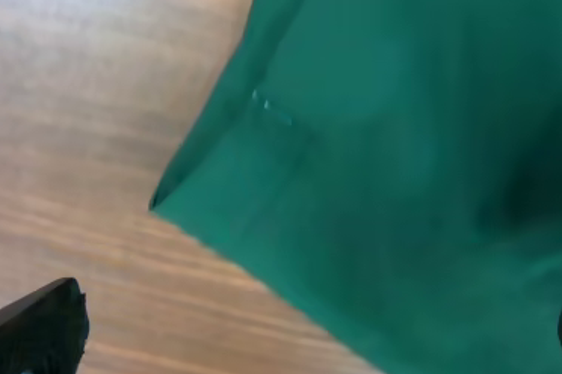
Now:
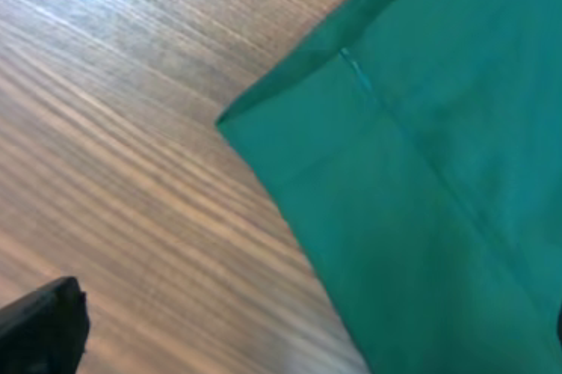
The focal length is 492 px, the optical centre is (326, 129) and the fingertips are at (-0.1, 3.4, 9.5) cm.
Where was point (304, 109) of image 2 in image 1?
[233, 161]
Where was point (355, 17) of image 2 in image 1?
[258, 51]
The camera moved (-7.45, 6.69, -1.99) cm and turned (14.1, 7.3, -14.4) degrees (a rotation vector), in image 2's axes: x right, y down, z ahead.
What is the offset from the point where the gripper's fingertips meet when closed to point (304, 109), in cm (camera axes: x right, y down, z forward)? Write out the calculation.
Match in image 1: (233, 161)
Lens distortion: small
Corrected for the turn = (233, 161) rotated by (-14.1, -7.3, 14.4) degrees = (140, 254)
Parallax in x = 140 − 304 = -164 px
Pixels from centre = 140 − 326 = -186 px
Depth = (focal length × move right − pixels from centre × move ahead) ÷ parallax = (492 × (-7.45) − (-186) × (-1.99)) ÷ (-164) = (-3665.4 − 370.14) ÷ (-164) = -4035.54 ÷ (-164) = 24.6 cm
Right of the camera = (x − centre x) × depth ÷ focal length = (304 − 326) × 24.6 ÷ 492 = -1.1 cm
Down from the camera = (y − centre y) × depth ÷ focal length = (109 − 129) × 24.6 ÷ 492 = -1.0 cm
Offset = (right, down, depth) − fingertips = (-1.1, -1.0, 24.6) − (-0.1, 3.4, 9.5) = (-1.0, -4.4, 15.1) cm
Is that point where the fingertips would close? no
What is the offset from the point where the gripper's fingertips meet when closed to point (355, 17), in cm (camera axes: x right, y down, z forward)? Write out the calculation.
Match in image 1: (258, 51)
Lens distortion: small
Corrected for the turn = (258, 51) rotated by (-14.1, -7.3, 14.4) degrees = (201, 149)
Parallax in x = 201 − 355 = -154 px
Pixels from centre = 201 − 326 = -125 px
Depth = (focal length × move right − pixels from centre × move ahead) ÷ parallax = (492 × (-7.45) − (-125) × (-1.99)) ÷ (-154) = (-3665.4 − 248.75) ÷ (-154) = -3914.15 ÷ (-154) = 25.4 cm
Right of the camera = (x − centre x) × depth ÷ focal length = (355 − 326) × 25.4 ÷ 492 = 1.5 cm
Down from the camera = (y − centre y) × depth ÷ focal length = (17 − 129) × 25.4 ÷ 492 = -5.8 cm
Offset = (right, down, depth) − fingertips = (1.5, -5.8, 25.4) − (-0.1, 3.4, 9.5) = (1.6, -9.2, 15.9) cm
Is that point where the fingertips would close? no
